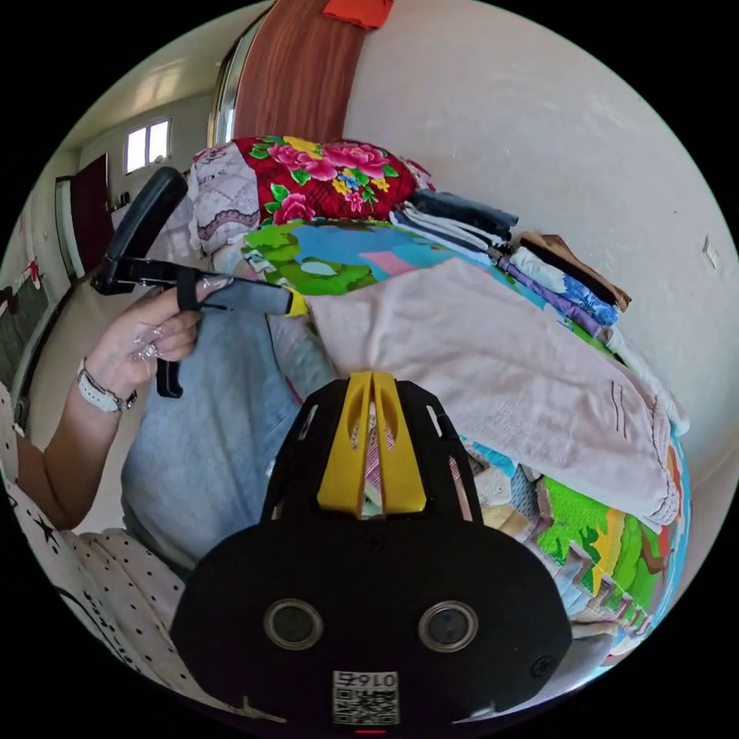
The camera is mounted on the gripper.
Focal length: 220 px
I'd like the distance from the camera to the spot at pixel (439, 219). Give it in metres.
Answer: 0.58 metres.
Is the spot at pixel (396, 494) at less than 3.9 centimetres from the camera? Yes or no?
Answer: No.
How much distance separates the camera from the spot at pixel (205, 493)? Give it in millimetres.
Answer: 198 millimetres.
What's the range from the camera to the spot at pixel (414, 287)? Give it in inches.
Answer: 11 inches.
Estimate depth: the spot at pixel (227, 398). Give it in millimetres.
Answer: 235 millimetres.
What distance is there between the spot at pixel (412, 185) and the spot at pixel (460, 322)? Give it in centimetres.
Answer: 88 centimetres.
